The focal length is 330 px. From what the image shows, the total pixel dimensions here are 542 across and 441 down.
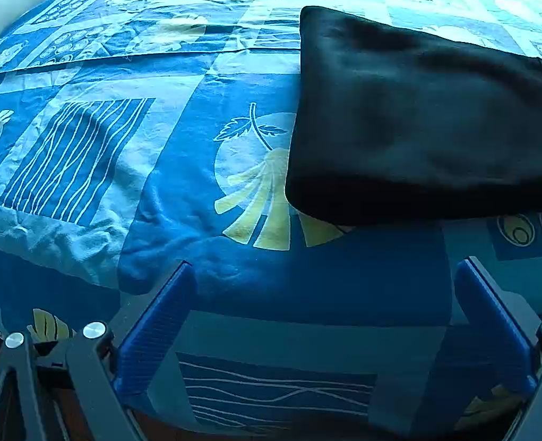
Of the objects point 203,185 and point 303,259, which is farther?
point 203,185

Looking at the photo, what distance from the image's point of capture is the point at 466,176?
180mm

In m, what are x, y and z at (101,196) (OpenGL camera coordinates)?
(-0.146, 0.015, -0.254)

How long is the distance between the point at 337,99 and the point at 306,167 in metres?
0.064

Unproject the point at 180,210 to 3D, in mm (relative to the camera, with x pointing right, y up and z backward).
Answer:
(-67, 6, -236)

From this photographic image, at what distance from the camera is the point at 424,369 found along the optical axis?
7.75 inches

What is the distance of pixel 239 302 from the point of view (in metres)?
0.204

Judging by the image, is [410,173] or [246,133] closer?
[410,173]

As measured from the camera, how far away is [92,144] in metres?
0.290

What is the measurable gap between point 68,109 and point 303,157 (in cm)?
31.9

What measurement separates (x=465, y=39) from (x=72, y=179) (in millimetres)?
525

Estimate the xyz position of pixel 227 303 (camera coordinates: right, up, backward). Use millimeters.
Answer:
(-29, -53, -205)

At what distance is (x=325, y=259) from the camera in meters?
0.207

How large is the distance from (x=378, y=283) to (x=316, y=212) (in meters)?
0.060

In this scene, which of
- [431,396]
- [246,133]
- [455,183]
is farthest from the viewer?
[246,133]

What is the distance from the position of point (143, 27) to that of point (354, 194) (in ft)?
1.535

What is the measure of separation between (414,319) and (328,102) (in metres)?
0.156

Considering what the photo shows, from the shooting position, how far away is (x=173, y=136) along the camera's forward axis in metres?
0.281

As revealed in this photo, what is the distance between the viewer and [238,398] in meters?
0.231

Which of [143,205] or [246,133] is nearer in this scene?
[143,205]

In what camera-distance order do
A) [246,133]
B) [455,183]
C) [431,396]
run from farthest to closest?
[246,133] → [431,396] → [455,183]

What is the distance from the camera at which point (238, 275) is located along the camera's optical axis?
20.8 centimetres

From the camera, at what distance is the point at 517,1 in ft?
1.581
